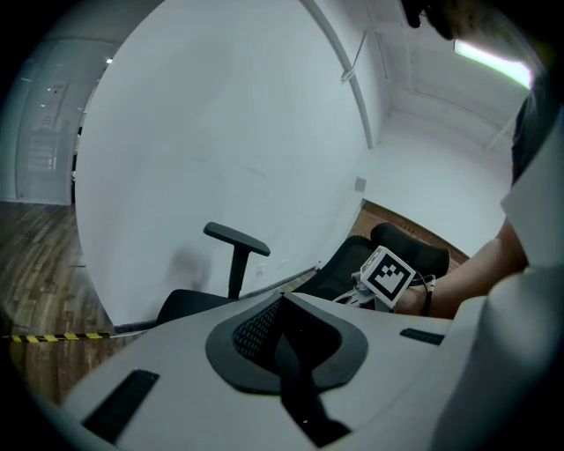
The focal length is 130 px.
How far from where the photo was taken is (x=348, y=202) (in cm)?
202.4

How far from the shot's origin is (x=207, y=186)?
487mm

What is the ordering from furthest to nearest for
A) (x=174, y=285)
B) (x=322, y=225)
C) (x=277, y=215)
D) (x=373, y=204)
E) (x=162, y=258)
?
1. (x=373, y=204)
2. (x=322, y=225)
3. (x=277, y=215)
4. (x=174, y=285)
5. (x=162, y=258)

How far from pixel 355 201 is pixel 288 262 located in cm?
149.0

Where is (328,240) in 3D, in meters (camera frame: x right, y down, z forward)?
(0.787, 0.200, 2.160)

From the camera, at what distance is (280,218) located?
946mm

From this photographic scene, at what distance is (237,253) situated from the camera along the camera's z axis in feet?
1.533

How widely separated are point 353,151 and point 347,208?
992 millimetres

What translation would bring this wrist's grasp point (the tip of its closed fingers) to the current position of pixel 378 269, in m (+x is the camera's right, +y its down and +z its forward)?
(0.136, 0.009, 0.058)

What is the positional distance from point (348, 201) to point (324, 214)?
823mm

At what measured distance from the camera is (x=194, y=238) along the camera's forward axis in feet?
1.796

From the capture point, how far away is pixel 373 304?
163 mm

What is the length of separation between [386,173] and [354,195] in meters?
0.631

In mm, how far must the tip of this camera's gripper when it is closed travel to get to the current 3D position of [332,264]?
587

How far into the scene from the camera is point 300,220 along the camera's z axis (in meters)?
1.173

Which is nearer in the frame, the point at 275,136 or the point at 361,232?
the point at 275,136

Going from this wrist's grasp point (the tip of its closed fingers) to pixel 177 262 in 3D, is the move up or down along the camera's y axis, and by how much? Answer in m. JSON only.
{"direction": "down", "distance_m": 0.112}

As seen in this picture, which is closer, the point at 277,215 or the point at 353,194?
the point at 277,215

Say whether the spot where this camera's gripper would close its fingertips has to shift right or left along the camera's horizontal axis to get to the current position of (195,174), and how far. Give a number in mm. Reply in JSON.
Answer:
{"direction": "left", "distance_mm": 328}

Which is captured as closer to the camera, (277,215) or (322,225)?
(277,215)

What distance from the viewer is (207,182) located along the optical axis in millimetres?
480

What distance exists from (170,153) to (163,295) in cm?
69.0

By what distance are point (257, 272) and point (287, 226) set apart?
459 millimetres

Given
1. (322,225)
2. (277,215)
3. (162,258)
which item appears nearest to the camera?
(162,258)

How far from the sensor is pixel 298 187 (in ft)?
2.998

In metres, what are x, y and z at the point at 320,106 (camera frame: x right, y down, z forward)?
(0.247, -0.769, 0.651)

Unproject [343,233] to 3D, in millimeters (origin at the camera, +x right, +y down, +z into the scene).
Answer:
(1060, 99, 2163)
